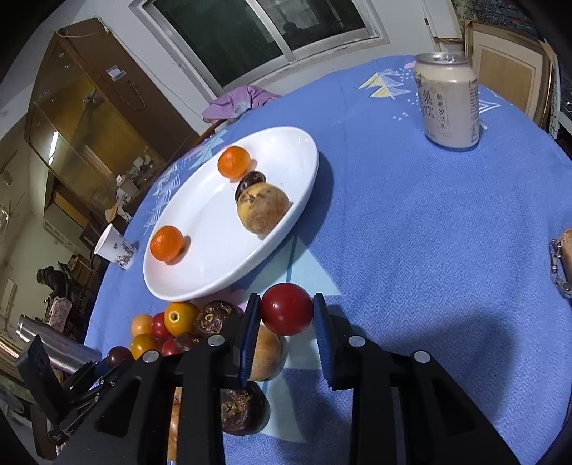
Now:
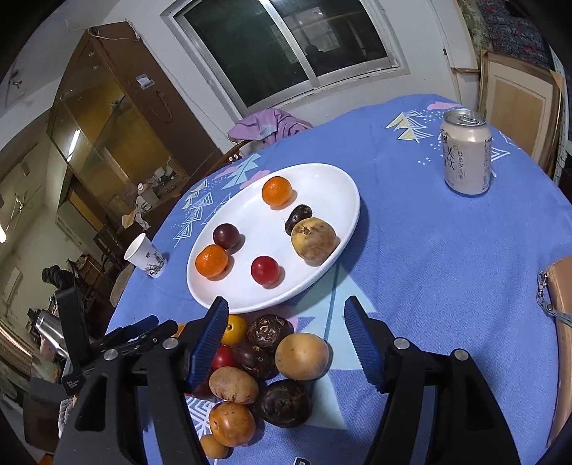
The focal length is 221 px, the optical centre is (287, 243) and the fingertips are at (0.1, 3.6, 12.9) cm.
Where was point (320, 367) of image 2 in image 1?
[270, 365]
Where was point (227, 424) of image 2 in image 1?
[174, 427]
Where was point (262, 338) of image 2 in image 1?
[207, 330]
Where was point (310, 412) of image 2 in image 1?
[263, 418]
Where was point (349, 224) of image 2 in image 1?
[304, 187]
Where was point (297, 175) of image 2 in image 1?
[257, 142]
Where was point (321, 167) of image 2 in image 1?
[279, 130]
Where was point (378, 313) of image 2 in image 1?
[343, 296]
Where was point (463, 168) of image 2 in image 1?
[445, 115]
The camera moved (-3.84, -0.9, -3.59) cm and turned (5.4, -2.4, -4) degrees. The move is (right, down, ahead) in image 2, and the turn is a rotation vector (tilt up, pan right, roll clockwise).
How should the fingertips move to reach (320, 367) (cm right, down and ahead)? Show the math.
Same point in image 1: (270, 365)
Lens distortion: too large to triangulate
Depth ≈ 15.1 cm
Right of the camera ≈ 2.6 cm
Down from the camera ≈ 9.6 cm
From the fingertips = (right, down, depth) − fingertips = (2.6, 9.6, 15.1) − (0.1, 3.6, 12.9) = (2.5, 6.0, 2.2) cm
Between the fingers? no
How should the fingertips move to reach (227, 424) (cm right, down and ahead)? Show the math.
Same point in image 1: (174, 427)
Lens distortion: too large to triangulate
Depth ≈ 12.5 cm
Right of the camera ≈ -4.7 cm
Down from the camera ≈ 14.2 cm
From the fingertips = (right, down, depth) − fingertips = (-4.7, 14.2, 12.5) − (0.1, 3.6, 12.9) = (-4.8, 10.6, -0.4) cm
Between the fingers? no
